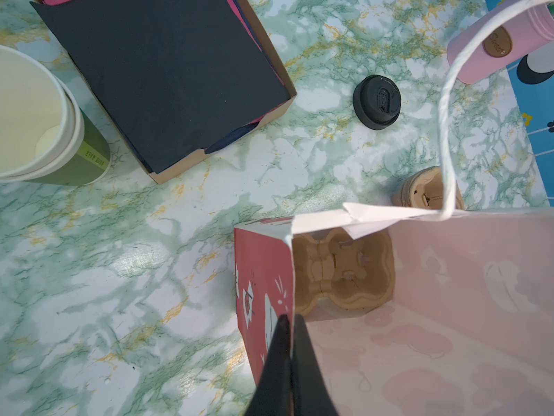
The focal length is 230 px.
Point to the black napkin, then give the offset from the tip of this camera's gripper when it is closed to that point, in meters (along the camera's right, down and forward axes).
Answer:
(164, 72), offset (-0.134, -0.195, 0.172)

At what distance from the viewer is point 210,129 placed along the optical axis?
10.94 inches

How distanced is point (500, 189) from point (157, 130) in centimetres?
68.7

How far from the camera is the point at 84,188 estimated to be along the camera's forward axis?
28.1cm

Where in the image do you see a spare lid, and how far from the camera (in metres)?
[377, 101], 0.386 metres

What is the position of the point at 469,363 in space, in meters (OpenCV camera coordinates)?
(0.168, 0.127, 0.203)

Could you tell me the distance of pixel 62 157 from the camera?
0.619 feet

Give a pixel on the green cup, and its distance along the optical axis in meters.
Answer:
[89,154], 0.226 meters

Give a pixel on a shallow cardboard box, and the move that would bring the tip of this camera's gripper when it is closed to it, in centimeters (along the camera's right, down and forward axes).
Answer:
(286, 104), offset (1.0, -18.3, 22.4)

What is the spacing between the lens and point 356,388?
199mm

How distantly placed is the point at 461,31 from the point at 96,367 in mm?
875

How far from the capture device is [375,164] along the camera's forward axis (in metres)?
0.407

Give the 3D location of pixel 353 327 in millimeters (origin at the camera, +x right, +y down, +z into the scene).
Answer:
(95, 136, 288)

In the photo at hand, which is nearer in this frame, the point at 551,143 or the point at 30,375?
the point at 30,375

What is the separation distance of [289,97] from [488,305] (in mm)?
310

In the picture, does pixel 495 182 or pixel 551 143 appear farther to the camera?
pixel 551 143

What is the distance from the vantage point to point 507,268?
0.199m

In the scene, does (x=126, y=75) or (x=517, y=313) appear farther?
(x=126, y=75)

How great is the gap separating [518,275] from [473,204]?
0.358m

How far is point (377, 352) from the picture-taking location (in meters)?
0.240

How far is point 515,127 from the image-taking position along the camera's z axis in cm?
54.4
